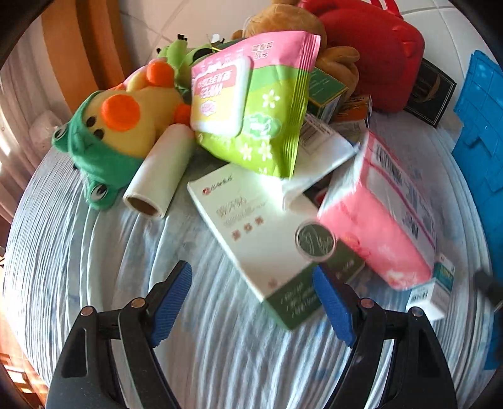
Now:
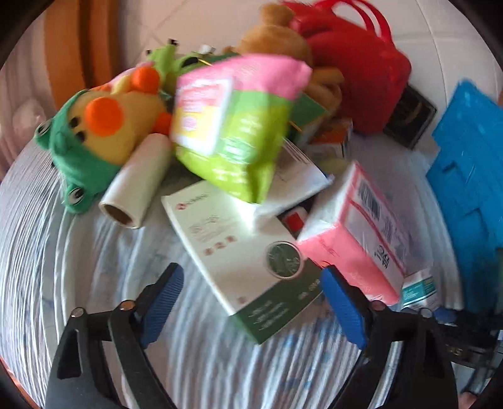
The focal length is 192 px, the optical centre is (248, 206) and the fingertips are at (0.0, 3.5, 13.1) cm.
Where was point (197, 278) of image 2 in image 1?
[225, 263]
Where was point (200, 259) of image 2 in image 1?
[227, 244]
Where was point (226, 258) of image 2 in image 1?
[254, 240]
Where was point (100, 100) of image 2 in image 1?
[115, 98]
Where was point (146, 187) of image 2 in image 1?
[170, 176]
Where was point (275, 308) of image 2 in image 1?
[307, 292]
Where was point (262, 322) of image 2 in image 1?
[294, 308]
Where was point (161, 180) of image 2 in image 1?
[184, 169]
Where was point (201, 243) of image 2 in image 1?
[228, 227]
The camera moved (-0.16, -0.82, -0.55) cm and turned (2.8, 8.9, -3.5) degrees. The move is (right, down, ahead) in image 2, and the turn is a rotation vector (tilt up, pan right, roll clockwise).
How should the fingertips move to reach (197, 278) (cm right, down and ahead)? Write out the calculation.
Same point in image 1: (225, 263)
Lens distortion: small
Corrected for the turn = (225, 263) rotated by (-2.8, -8.9, 3.5) degrees = (189, 273)
Parallax in x = 189 − 197 = -8 px, too small to triangulate
Estimated depth ≈ 15.5 cm
Right of the camera ≈ -4.5 cm
Down from the camera ≈ 6.3 cm
Offset = (right, down, depth) − fingertips = (-4.5, 6.3, 15.5) − (0.0, 3.5, 13.1) = (-4.5, 2.8, 2.4) cm
Is that point where the fingertips would close? no
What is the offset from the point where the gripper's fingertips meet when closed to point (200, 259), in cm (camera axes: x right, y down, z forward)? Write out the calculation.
Same point in image 1: (227, 244)
Lens distortion: small
Corrected for the turn = (227, 244) rotated by (-2.8, -8.9, 3.5) degrees = (193, 253)
Parallax in x = 193 − 200 = -7 px, too small to triangulate
Estimated depth ≈ 14.0 cm
Right of the camera ≈ -3.7 cm
Down from the camera ≈ 4.1 cm
Offset = (right, down, depth) − fingertips = (-3.7, 4.1, 14.0) − (0.0, 3.5, 13.1) = (-3.7, 0.6, 0.9) cm
Is that point where the fingertips would close? maybe
